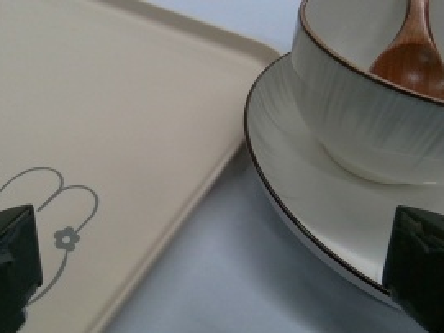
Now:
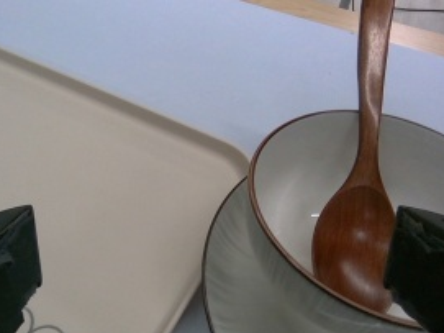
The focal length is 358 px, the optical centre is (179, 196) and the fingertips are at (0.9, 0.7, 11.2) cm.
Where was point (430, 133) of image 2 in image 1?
out of view
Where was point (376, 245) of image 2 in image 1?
[428, 86]
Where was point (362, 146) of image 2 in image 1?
[412, 4]
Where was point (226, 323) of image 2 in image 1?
[274, 181]
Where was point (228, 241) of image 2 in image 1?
[266, 114]
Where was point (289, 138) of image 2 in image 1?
out of view
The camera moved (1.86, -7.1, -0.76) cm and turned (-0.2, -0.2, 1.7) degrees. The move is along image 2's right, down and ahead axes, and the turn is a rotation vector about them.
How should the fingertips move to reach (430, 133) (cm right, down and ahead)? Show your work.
In image 1: out of view, so can't triangulate
Estimated depth ≈ 17.6 cm
Right of the camera ≈ 12.5 cm
Down from the camera ≈ -3.1 cm
Offset = (right, down, depth) - fingertips = (12.5, -3.1, 17.6) - (0.9, 0.7, 11.2) = (11.6, -3.8, 6.4) cm
Between the fingers? no
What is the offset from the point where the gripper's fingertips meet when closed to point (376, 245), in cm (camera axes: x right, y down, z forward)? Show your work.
In image 1: (428, 86)
Lens distortion: small
Corrected for the turn = (428, 86) rotated by (0.2, 0.2, -1.7) degrees = (427, 77)
Parallax in y = 77 - 245 = -168 px
Pixels from centre = 77 - 196 = -119 px
Depth = (focal length * move down - pixels from centre * move ahead) / parallax = (358 * (-7.1) - (-119) * (-0.76)) / (-168) = (-2541.8 - 90.44) / (-168) = -2632.24 / (-168) = 15.7 cm
Right of the camera = (x - centre x) * depth / focal length = (376 - 179) * 15.7 / 358 = 8.6 cm
Down from the camera = (y - centre y) * depth / focal length = (245 - 196) * 15.7 / 358 = 2.1 cm
Offset = (right, down, depth) - fingertips = (8.6, 2.1, 15.7) - (0.9, 0.7, 11.2) = (7.7, 1.4, 4.5) cm
Between the fingers? no
